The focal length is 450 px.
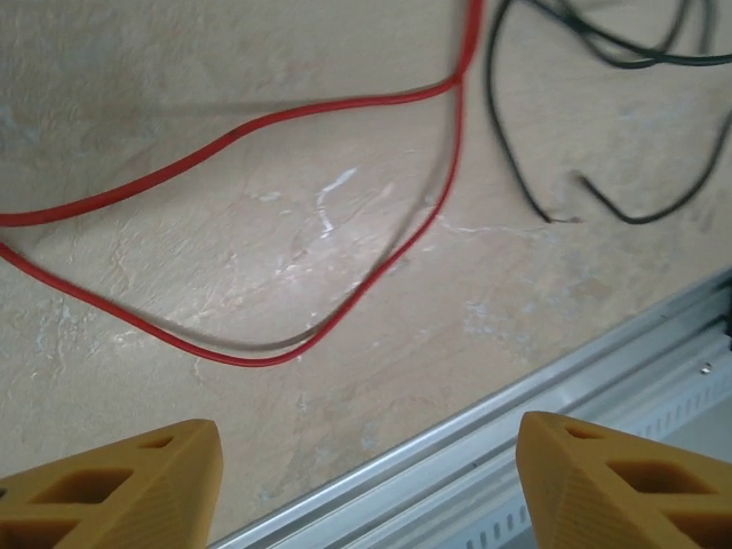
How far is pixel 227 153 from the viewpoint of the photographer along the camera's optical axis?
153 mm

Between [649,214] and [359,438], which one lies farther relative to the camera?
[649,214]

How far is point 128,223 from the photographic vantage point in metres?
0.148

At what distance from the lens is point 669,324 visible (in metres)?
0.303

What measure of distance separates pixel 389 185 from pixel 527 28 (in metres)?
0.089

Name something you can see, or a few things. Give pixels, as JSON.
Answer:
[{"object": "metal rail", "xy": [515, 418]}, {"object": "black cable", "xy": [491, 93]}, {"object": "red cable", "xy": [344, 104]}]

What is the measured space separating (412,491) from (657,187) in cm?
22.2

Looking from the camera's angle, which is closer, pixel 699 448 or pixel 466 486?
pixel 466 486

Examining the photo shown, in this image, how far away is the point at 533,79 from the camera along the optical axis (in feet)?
0.637

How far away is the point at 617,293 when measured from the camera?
0.879 feet

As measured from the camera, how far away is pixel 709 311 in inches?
12.60

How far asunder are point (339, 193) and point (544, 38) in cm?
11.3

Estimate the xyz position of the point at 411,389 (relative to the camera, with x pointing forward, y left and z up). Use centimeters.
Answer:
(22.4, -2.5, -5.9)

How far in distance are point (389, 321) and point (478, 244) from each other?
0.184 feet

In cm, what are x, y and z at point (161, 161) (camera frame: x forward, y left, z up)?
(14.6, 6.6, 3.6)

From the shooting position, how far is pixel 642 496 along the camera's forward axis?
0.060 meters

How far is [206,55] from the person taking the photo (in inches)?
5.56

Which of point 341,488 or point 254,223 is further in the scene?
point 341,488
